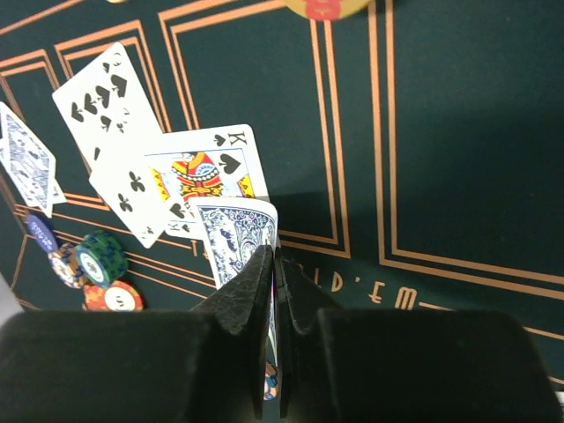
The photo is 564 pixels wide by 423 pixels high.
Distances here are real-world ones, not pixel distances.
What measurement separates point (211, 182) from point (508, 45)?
13.2 cm

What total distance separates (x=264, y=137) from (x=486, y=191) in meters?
0.08

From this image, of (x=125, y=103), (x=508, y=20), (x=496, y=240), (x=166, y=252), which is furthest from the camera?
(x=166, y=252)

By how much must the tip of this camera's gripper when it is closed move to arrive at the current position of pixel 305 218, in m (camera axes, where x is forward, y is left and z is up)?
(0.004, -0.014, 0.015)

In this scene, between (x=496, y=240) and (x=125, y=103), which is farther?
(x=125, y=103)

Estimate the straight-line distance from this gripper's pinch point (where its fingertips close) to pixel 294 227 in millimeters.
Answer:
17

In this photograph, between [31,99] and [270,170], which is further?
[31,99]

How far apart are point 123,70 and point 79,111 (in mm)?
60

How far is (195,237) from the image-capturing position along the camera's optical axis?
0.20m

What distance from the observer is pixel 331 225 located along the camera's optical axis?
147 mm

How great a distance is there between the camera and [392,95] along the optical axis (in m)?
0.11

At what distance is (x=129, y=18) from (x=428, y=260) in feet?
0.55

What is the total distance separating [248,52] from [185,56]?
34 millimetres

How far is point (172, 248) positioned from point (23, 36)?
0.16 metres

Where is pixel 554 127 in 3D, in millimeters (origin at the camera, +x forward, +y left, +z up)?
(92, -74, 22)

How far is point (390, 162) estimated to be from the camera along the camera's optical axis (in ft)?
0.40

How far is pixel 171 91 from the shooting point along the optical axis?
0.16 metres

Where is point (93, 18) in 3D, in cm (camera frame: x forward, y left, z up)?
(16.9, 9.2, 9.5)

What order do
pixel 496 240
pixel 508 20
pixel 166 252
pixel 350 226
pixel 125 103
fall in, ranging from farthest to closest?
pixel 166 252 → pixel 125 103 → pixel 350 226 → pixel 496 240 → pixel 508 20

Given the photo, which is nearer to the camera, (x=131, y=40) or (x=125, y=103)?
(x=131, y=40)

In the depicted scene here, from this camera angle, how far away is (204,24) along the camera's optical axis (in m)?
0.14

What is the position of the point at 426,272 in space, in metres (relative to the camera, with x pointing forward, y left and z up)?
(0.133, -0.056, -0.024)

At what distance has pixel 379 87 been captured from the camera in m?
0.11

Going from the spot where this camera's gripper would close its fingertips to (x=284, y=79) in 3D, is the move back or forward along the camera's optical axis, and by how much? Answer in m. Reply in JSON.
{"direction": "back", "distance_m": 0.020}

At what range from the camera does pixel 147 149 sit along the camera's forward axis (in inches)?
7.56

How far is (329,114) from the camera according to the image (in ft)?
0.41

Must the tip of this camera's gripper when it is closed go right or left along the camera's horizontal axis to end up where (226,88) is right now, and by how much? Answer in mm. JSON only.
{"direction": "left", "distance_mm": 20}
